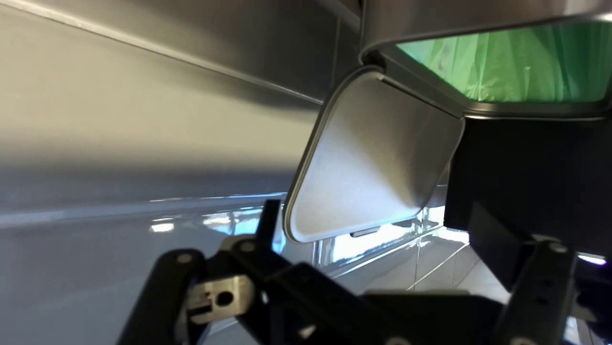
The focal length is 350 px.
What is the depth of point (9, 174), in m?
0.17
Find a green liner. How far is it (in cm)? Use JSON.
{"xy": [516, 67], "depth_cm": 31.5}
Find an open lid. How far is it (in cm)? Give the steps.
Pixel: (368, 163)
Edge pixels: (330, 237), (409, 95)
Apparent span = sqrt((409 - 330)^2 + (237 - 95)^2) = 162 px
Actual span: about 11.1 cm
Distance = focal length * actual span / apparent span = 350 * 11.1 / 162 = 24.0 cm
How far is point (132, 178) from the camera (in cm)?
22.4
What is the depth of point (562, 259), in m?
0.11
